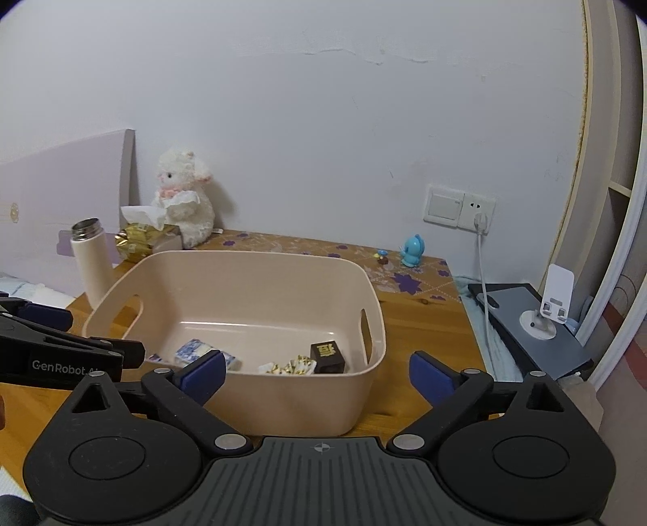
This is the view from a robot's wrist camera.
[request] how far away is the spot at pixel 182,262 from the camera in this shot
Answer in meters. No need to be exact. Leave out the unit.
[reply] 0.38
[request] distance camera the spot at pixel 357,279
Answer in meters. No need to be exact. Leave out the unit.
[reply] 0.37
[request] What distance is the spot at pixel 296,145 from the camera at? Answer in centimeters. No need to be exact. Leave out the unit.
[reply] 63
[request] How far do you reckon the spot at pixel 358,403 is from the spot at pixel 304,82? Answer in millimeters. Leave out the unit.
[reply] 624
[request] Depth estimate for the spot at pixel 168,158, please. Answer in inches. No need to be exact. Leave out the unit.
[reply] 23
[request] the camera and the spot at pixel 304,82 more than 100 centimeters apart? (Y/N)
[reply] N
